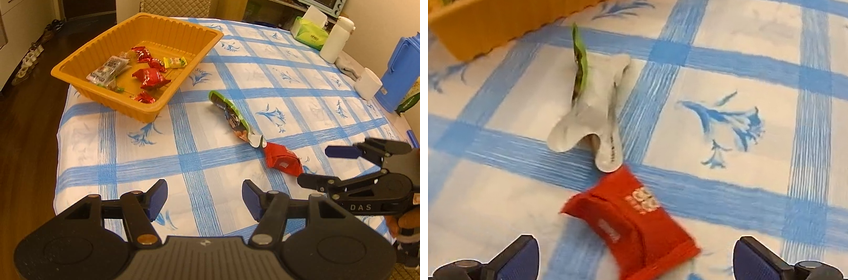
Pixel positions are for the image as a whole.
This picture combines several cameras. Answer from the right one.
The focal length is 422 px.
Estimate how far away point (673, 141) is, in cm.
25.8
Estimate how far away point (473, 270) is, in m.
0.093
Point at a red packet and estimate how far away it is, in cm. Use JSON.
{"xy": [637, 232], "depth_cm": 19.4}
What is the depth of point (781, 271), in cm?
9.8
